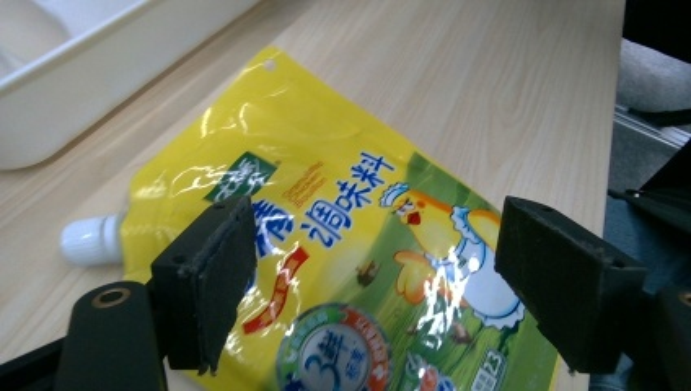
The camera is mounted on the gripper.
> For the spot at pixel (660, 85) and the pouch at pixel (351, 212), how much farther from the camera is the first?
About 1.161 m
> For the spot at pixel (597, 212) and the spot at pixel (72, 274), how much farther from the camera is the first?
About 0.052 m
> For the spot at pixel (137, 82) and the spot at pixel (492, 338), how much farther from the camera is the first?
About 0.052 m
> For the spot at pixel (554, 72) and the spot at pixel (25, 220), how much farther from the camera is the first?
About 0.103 m
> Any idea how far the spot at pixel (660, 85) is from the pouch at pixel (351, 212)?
About 1.710 m
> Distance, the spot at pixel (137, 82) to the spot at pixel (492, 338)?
About 0.216 m
